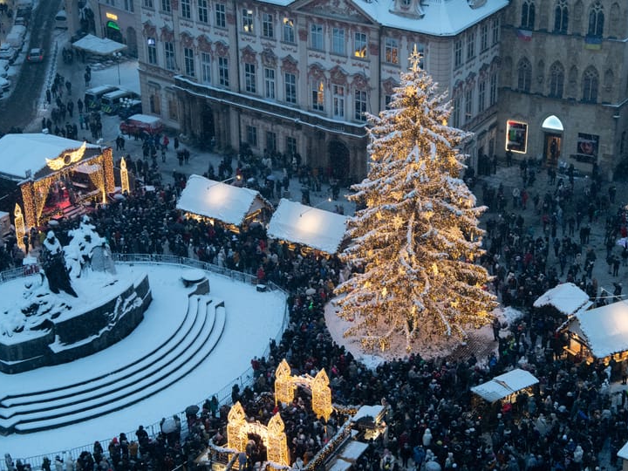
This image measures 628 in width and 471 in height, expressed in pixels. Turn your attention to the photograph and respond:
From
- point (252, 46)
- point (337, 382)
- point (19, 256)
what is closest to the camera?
point (337, 382)

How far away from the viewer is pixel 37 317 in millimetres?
49153

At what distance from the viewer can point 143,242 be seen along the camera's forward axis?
199 ft

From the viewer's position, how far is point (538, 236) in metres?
62.1

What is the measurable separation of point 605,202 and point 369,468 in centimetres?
2879

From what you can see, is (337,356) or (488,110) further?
(488,110)

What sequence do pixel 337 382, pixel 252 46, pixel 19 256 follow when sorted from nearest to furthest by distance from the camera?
1. pixel 337 382
2. pixel 19 256
3. pixel 252 46

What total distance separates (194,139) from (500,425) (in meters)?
39.7

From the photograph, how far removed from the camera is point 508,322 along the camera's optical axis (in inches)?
2095

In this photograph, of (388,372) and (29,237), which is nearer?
(388,372)

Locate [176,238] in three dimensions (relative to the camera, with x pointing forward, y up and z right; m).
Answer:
(60.53, -0.16, -7.21)

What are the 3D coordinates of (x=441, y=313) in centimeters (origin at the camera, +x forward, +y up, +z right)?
(4987, -338, 554)

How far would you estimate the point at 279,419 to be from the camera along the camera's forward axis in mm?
41010

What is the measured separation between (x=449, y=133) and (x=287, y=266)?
13.1 m

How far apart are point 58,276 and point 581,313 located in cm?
2239

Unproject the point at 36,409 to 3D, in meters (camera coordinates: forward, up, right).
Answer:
(46.96, -7.08, -11.31)

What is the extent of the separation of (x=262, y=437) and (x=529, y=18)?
1440 inches

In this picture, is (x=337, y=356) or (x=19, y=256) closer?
(x=337, y=356)

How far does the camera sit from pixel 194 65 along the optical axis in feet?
251

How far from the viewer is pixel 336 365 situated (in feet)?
159

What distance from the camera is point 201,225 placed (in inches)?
2461

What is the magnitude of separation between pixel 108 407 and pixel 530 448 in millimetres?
17174

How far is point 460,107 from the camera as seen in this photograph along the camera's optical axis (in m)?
66.9
